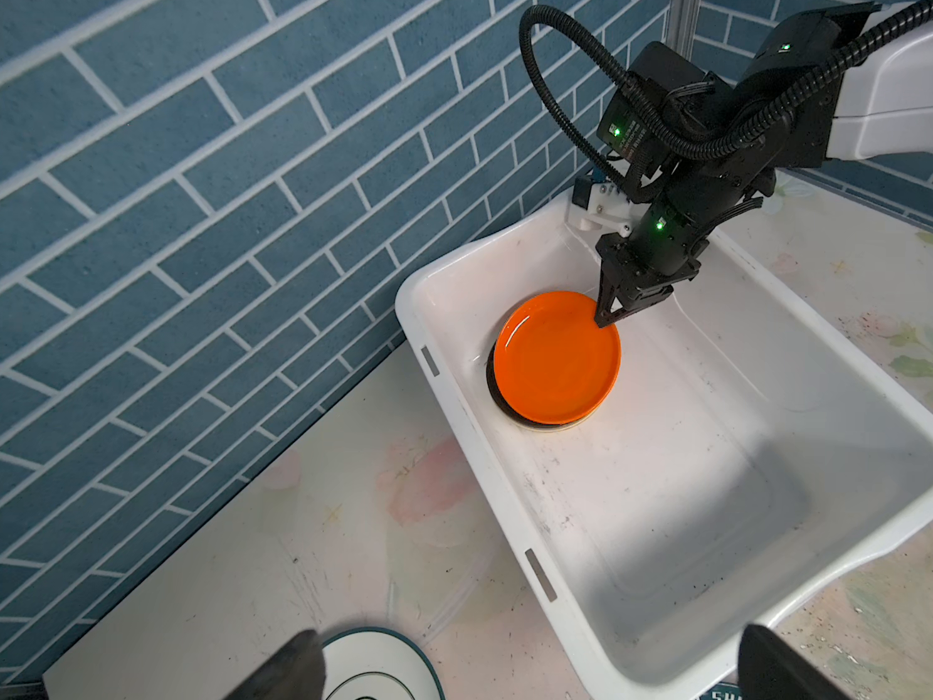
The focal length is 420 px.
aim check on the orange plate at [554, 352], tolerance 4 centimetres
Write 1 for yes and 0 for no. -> 0
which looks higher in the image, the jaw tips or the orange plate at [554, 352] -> the orange plate at [554, 352]
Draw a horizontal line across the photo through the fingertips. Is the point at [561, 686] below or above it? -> below
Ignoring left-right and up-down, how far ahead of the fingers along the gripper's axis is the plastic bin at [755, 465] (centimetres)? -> 31.7 centimetres
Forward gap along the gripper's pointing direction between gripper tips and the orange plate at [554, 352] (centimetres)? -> 42.6 centimetres
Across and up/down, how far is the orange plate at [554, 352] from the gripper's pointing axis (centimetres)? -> 3.9 centimetres to the right; 9.4 centimetres down
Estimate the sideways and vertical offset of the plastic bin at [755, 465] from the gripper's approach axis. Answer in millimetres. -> 253 millimetres to the right; 175 millimetres down
